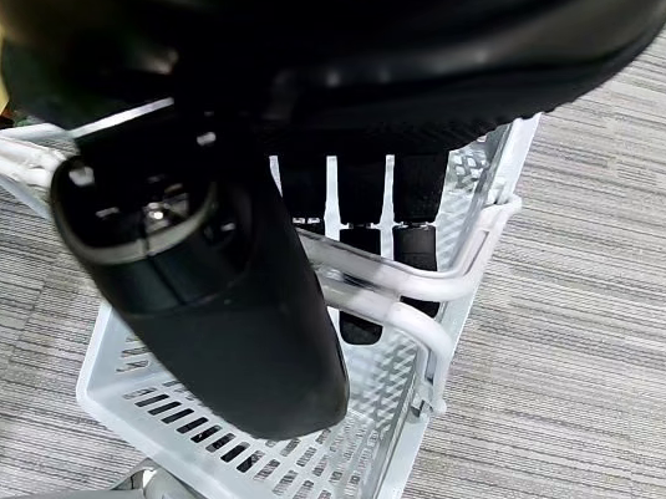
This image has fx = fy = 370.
> Estimate the distance between the camera and the spot at column 42, row 386. Use cm. Tell me briefly.
Around 55.5 cm.
> What's the distance between the spot at column 423, row 469 and the spot at column 567, row 431? Use cm. Tell me briefly.
Somewhere around 24.1 cm.
> Guess how far the spot at column 423, row 469 is from the lens. Use cm. Answer in a sentence.
The camera is 54.7 cm from the spot at column 423, row 469.
